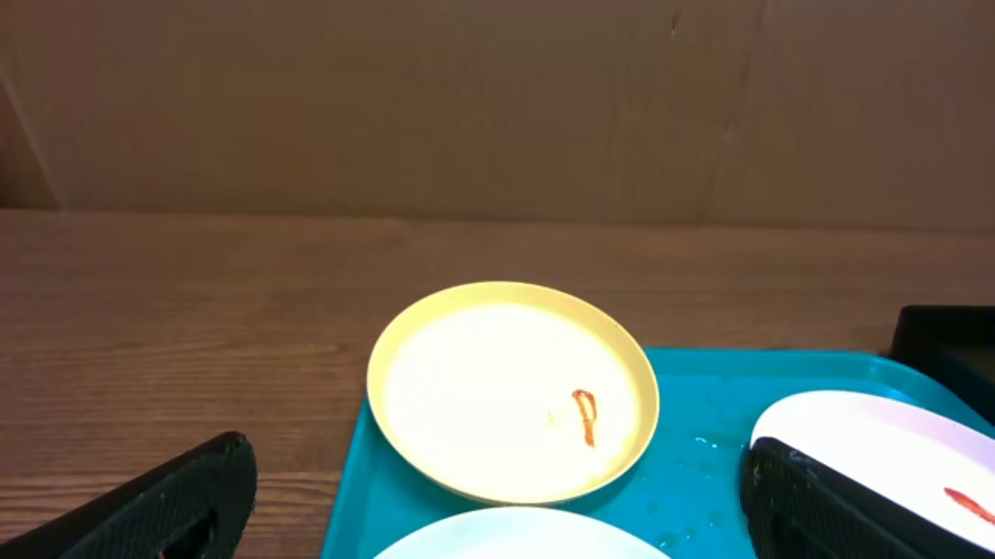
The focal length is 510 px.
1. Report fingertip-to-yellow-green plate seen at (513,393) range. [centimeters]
24.9 centimetres
